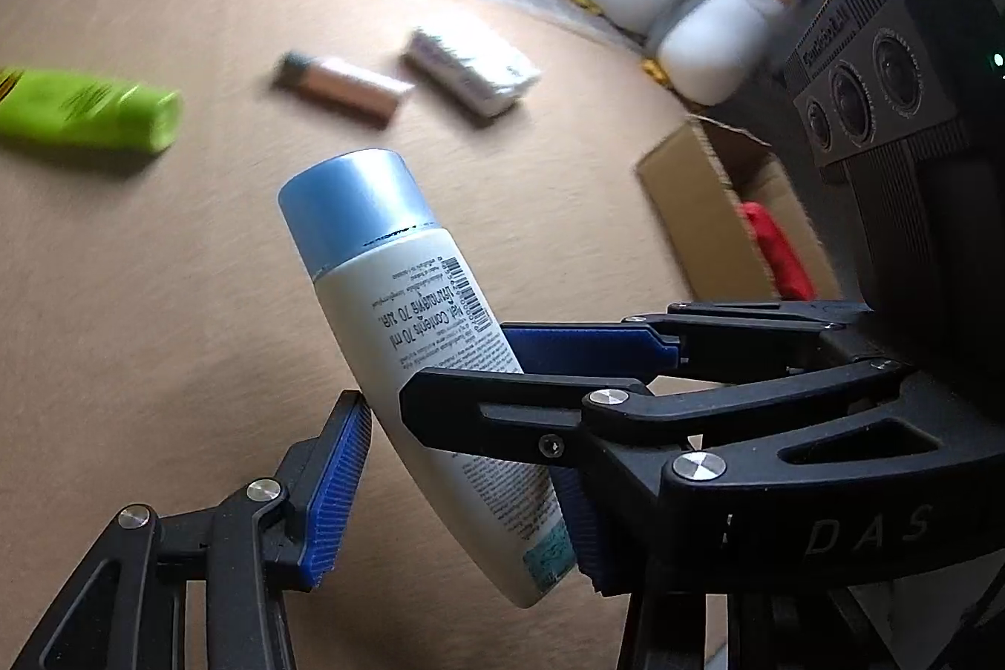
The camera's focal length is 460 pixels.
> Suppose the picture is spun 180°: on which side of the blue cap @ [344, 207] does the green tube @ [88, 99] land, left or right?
right
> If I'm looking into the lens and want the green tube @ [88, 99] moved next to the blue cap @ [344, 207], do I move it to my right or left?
left
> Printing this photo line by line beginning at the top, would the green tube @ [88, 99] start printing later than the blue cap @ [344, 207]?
no
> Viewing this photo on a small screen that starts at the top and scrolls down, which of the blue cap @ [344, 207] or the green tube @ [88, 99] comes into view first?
the green tube
